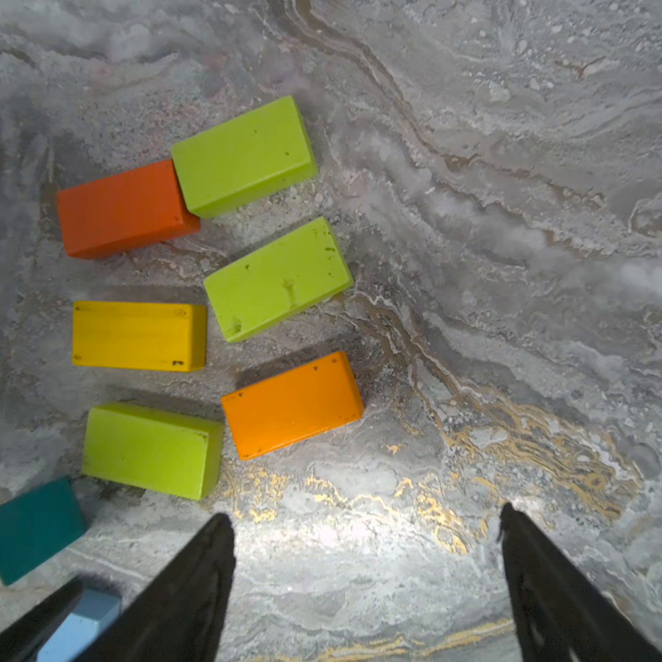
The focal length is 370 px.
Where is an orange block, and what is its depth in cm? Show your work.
Location: (308, 401)
Edge pixels: (231, 428), (355, 382)
Span in pixels = sqrt((355 - 231)^2 + (428 - 382)^2) = 132 px
Real span: about 6.0 cm
Depth = focal length * real span / span in pixels = 370 * 6.0 / 132 = 16.8 cm
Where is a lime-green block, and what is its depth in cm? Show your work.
Location: (249, 157)
Edge pixels: (180, 185), (306, 133)
Span in pixels = sqrt((306 - 180)^2 + (185 - 133)^2) = 136 px
Real span: about 6.1 cm
Depth = focal length * real span / span in pixels = 370 * 6.1 / 136 = 16.6 cm
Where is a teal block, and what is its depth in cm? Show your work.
Location: (32, 525)
Edge pixels: (19, 495), (47, 558)
Span in pixels = sqrt((47 - 19)^2 + (558 - 495)^2) = 69 px
Real span: about 3.1 cm
Depth = focal length * real span / span in pixels = 370 * 3.1 / 69 = 16.6 cm
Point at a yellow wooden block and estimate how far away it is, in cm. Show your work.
Location: (142, 336)
Edge pixels: (72, 334), (205, 338)
Span in pixels = sqrt((205 - 72)^2 + (338 - 334)^2) = 133 px
Real span: about 6.1 cm
Depth = focal length * real span / span in pixels = 370 * 6.1 / 133 = 17.0 cm
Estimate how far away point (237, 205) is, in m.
0.179
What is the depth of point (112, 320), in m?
0.174
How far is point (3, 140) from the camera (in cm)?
19.6
